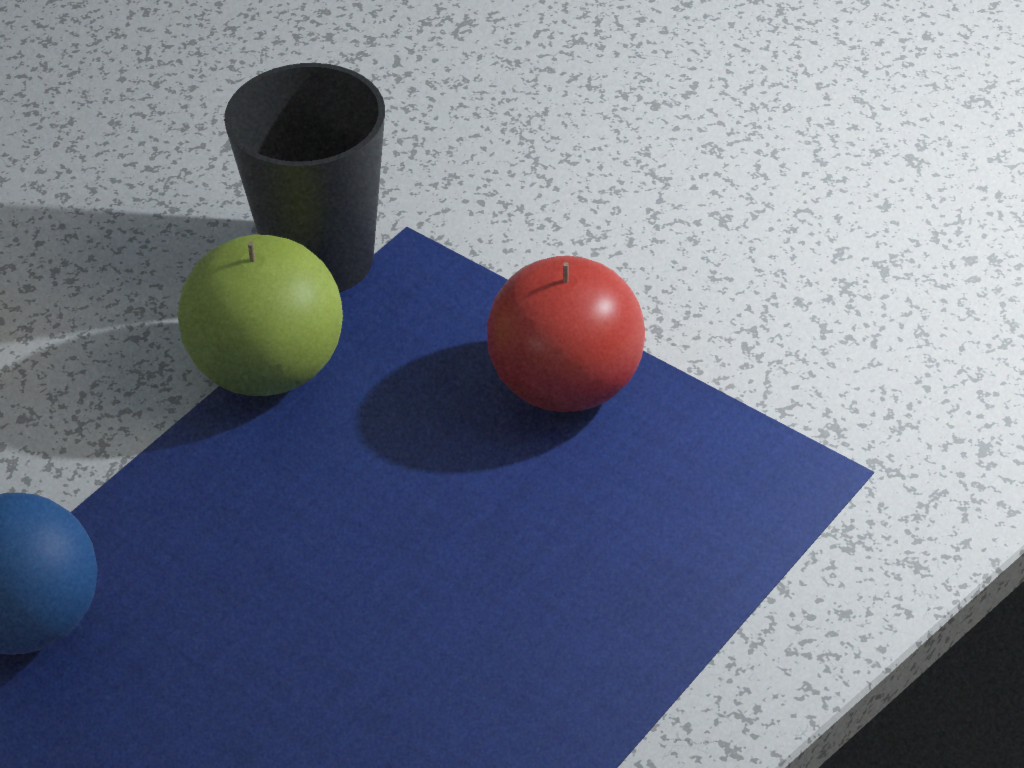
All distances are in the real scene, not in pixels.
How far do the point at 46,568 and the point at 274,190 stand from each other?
22.1cm

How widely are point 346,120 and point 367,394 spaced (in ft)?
0.45

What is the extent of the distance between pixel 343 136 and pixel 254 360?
141 millimetres

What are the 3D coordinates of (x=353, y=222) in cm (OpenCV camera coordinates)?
(-7.5, -7.6, 104.5)

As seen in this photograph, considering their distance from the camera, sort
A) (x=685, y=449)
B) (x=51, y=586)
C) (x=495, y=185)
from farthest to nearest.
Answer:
(x=495, y=185) > (x=685, y=449) > (x=51, y=586)

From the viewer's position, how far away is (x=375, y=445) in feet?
3.31

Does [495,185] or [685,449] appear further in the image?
[495,185]

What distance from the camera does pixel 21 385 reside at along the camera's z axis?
3.413 ft

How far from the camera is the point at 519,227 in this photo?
1.11m

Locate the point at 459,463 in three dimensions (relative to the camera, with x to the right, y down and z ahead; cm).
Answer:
(-2.4, 3.6, 100.1)

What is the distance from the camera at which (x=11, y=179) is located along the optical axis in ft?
3.75

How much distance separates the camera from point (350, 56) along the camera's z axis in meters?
1.21

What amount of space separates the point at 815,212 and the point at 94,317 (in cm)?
36.0

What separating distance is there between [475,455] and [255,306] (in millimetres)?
120

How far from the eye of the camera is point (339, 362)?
1.05 metres

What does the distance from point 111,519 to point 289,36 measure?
1.149 feet

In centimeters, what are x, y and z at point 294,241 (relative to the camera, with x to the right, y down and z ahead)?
(-10.2, -6.7, 104.5)

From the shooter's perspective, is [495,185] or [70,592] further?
[495,185]

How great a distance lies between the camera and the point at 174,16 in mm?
1234

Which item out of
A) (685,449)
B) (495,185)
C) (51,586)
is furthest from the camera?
(495,185)

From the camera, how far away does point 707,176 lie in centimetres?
113.4

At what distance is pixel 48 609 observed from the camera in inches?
35.20
